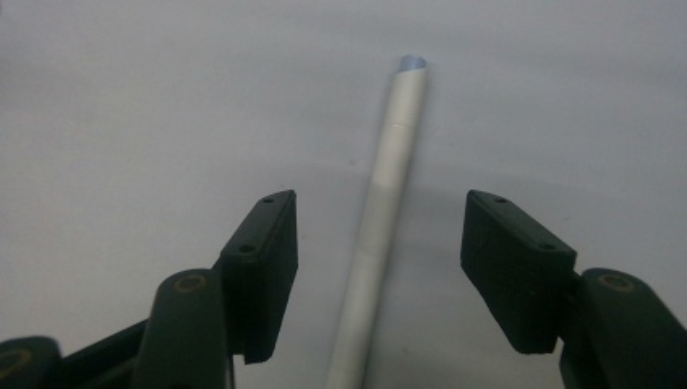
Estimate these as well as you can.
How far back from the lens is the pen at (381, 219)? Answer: ~13.7 cm.
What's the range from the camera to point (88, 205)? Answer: ~14.8 cm.
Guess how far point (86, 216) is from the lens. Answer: ~14.7 cm.
